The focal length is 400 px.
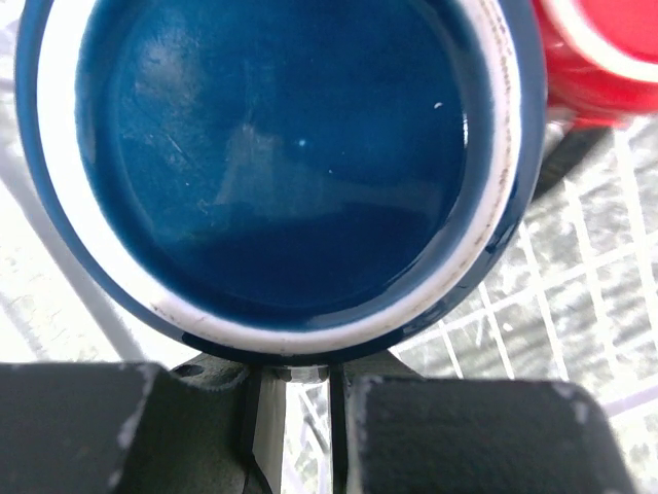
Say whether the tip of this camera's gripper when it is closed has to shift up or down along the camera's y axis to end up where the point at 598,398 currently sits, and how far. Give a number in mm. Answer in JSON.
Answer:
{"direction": "down", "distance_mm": 85}

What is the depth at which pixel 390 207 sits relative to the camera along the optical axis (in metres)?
0.081

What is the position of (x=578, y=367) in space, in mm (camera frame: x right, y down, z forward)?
(167, 79, 265)

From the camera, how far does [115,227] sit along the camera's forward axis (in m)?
0.077

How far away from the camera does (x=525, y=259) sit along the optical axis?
239 mm

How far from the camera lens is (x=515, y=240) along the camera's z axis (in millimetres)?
235

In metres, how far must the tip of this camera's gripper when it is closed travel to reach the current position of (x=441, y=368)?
0.150

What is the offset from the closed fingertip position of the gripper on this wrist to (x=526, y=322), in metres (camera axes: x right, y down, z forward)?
(0.132, 0.028, 0.103)

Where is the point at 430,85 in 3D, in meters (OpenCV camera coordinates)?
(0.019, -0.031, 0.076)

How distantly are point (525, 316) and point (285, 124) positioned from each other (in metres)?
0.229

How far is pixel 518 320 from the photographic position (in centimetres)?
25.2

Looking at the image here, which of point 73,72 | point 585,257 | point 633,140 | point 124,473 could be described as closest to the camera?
point 124,473

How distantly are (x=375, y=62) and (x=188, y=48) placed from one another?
35 millimetres

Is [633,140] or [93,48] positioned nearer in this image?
[93,48]

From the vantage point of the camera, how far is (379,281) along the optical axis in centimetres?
8.4

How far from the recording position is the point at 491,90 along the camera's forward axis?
0.230ft

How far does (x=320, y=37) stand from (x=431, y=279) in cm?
5.0

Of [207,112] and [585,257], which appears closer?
[207,112]

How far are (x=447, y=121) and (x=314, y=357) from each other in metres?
0.053

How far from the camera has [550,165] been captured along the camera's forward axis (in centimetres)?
11.5

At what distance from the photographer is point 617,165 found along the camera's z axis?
22.3 centimetres

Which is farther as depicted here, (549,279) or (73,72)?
(549,279)

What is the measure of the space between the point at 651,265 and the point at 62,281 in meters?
0.353

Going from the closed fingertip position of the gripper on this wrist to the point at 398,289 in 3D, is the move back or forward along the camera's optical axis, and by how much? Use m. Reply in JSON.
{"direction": "back", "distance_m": 0.069}

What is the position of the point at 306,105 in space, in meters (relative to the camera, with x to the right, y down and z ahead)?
(-0.004, -0.027, 0.077)

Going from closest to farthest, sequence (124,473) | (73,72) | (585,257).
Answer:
(124,473)
(73,72)
(585,257)
